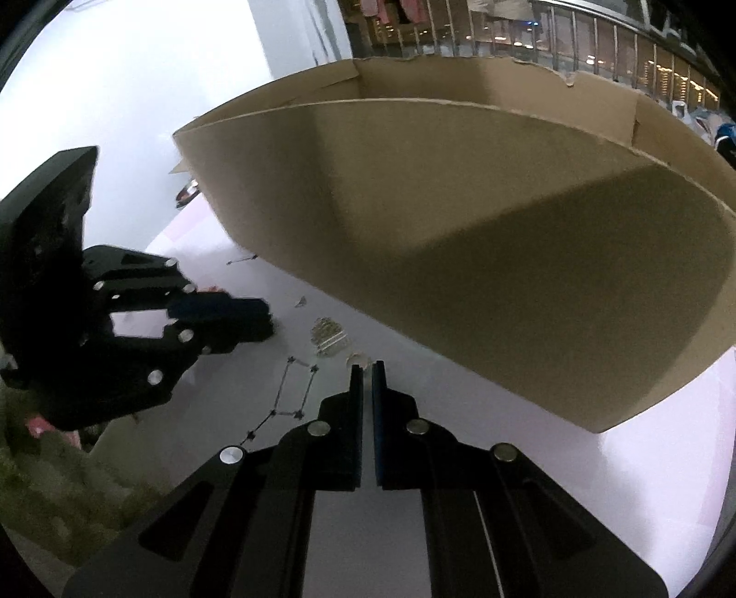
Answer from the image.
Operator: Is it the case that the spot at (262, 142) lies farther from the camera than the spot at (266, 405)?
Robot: no
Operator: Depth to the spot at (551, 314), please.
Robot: I'd say 7.3 cm.
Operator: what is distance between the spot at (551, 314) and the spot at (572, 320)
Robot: approx 0.7 cm
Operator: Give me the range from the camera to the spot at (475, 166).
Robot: Depth: 5.5 cm.
